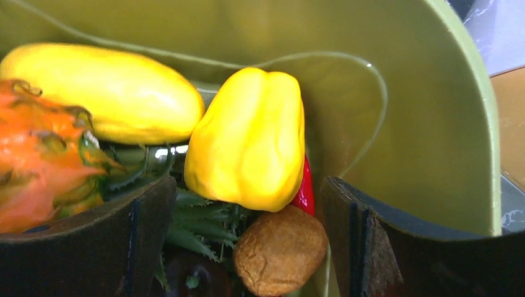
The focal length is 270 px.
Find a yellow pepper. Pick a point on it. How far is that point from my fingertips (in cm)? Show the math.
Where the fingertips would meet: pixel (247, 182), depth ≈ 14.9 cm
Yellow pepper: pixel (245, 154), depth ≈ 14.1 cm
Forward = object depth - fingertip depth = 14.1 - 14.9 = -0.8 cm
Right of the fingertips ≈ -0.1 cm
Down from the fingertips ≈ -1.5 cm
Distance = √(forward² + right² + down²) = √((-0.8)² + (-0.1)² + (-1.5)²) = 1.7 cm
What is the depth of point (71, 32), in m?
0.156
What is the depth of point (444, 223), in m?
0.119
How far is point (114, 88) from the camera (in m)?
0.146
